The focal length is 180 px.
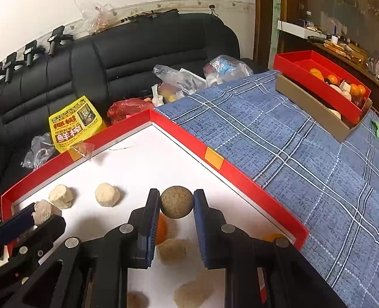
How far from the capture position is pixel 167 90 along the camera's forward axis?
81.1cm

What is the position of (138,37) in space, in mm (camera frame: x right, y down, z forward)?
(-281, -665, 844)

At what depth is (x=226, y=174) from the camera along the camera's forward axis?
0.664 feet

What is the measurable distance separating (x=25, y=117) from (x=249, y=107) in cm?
118.6

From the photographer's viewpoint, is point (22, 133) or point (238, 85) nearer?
point (238, 85)

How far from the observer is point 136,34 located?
83.4 cm

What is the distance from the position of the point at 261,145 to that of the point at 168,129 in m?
0.139

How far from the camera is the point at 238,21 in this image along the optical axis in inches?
44.31

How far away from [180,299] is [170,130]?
8.11 inches

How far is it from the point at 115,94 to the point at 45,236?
950 millimetres

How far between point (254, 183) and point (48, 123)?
1106 mm

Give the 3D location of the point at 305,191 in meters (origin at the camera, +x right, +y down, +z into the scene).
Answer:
(0.155, 0.050, 0.198)

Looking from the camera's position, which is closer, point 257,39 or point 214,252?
point 214,252

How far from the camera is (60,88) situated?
0.780 metres

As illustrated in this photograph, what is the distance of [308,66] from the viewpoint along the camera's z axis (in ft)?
1.318

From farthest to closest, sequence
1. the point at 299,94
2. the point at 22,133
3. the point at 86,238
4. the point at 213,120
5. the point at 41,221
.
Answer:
the point at 22,133 > the point at 299,94 > the point at 213,120 > the point at 86,238 > the point at 41,221

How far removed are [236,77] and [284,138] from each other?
0.645 meters

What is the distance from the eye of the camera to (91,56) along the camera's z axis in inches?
30.89

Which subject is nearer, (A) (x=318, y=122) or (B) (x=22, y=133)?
(A) (x=318, y=122)

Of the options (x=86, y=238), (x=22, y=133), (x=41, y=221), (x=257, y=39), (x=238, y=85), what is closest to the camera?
(x=41, y=221)

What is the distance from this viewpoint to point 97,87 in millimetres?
859

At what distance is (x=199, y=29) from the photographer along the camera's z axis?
93.2 cm

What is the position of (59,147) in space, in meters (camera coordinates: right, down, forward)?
(-0.490, -0.023, 0.551)
